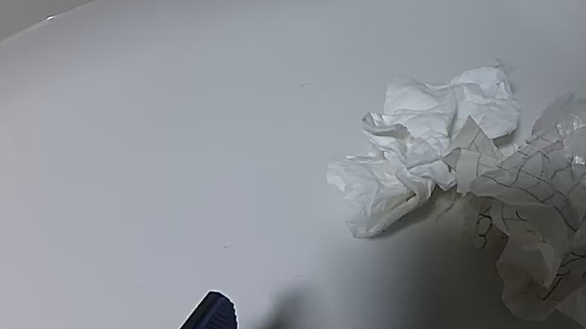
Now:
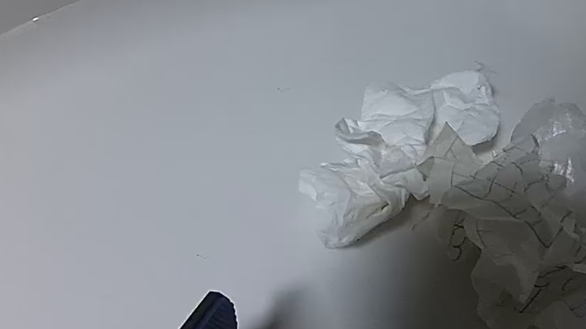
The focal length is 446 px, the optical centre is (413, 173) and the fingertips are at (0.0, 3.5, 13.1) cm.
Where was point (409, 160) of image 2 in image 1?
[435, 152]
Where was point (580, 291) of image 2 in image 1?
out of view
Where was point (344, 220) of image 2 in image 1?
[372, 210]
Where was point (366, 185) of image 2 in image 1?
[393, 176]
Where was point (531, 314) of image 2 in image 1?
[553, 300]
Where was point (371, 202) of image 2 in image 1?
[398, 193]
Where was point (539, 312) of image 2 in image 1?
[561, 299]
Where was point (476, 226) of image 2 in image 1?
[503, 214]
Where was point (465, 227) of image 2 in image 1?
[491, 215]
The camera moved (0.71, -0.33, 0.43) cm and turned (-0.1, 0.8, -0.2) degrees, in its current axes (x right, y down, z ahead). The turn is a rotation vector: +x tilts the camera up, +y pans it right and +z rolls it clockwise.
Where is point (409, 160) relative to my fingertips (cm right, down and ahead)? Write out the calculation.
Match in image 1: (435, 152)
Lens distortion: small
With the camera's turn undone = (435, 152) rotated by (0.1, -0.8, 0.2) degrees = (429, 151)
Parallax in x = 429 - 409 = 20 px
Pixels from centre = 429 - 413 = 16 px
Depth = (focal length * move right - pixels from centre * move ahead) / parallax = (446 * 0.71 - 16 * 0.43) / 20 = (316.66 - 6.88) / 20 = 309.78 / 20 = 15.5 cm
Right of the camera = (x - centre x) * depth / focal length = (409 - 413) * 15.5 / 446 = -0.1 cm
Down from the camera = (y - centre y) * depth / focal length = (160 - 173) * 15.5 / 446 = -0.5 cm
Offset = (right, down, depth) - fingertips = (-0.1, -0.5, 15.5) - (0.0, 3.5, 13.1) = (-0.1, -4.0, 2.4) cm
Would closing now pinch that exact spot? no
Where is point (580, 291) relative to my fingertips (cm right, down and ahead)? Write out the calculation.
Match in image 1: out of view, so can't triangulate
Depth: about 14.0 cm
Right of the camera: about 5.7 cm
Down from the camera: about 4.0 cm
Offset = (right, down, depth) - fingertips = (5.7, 4.0, 14.0) - (0.0, 3.5, 13.1) = (5.7, 0.5, 0.9) cm
Would closing now pinch that exact spot? no
